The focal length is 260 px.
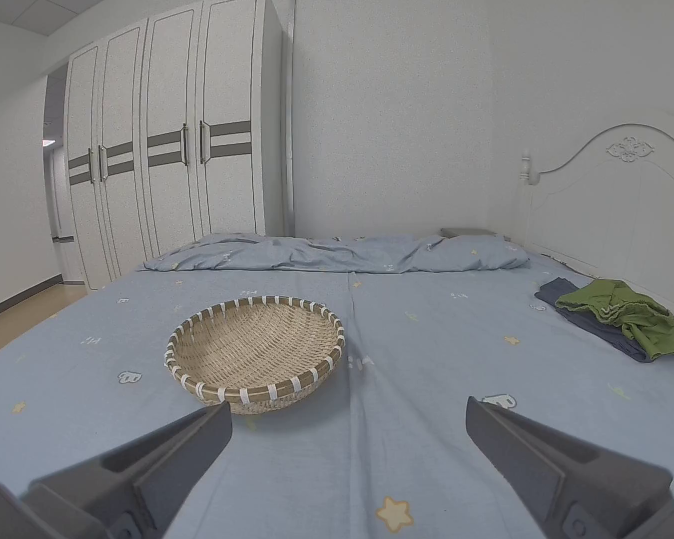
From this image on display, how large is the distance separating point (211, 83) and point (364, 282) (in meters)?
1.385

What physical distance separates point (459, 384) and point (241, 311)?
417mm

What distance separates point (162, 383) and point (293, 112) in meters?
1.881

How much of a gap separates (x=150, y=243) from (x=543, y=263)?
221.7 centimetres

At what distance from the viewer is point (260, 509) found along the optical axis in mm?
189

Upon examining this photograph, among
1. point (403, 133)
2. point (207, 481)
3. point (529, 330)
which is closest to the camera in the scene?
point (207, 481)

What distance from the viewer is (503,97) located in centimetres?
143.3

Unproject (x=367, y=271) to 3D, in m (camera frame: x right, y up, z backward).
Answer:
(0.106, -0.008, -0.898)

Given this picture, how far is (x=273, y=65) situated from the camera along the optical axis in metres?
1.361

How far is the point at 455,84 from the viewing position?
1.597 meters

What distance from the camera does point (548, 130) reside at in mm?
1037

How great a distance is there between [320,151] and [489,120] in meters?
1.355

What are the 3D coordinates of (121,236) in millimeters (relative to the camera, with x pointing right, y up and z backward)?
(-1447, 228, -1440)

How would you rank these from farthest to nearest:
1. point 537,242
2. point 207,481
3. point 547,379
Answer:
point 537,242
point 547,379
point 207,481

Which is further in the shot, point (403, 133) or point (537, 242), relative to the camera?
point (403, 133)

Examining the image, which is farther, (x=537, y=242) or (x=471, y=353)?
(x=537, y=242)

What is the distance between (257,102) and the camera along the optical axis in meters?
1.226

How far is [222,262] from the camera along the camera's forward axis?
94.6 centimetres

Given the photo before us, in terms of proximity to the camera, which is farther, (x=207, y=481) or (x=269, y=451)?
(x=269, y=451)

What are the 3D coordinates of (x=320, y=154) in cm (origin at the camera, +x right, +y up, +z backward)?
(-12.8, 83.6, -179.1)

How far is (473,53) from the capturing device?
4.906ft

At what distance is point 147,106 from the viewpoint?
119.6 centimetres

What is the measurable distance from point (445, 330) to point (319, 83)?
1.883 metres
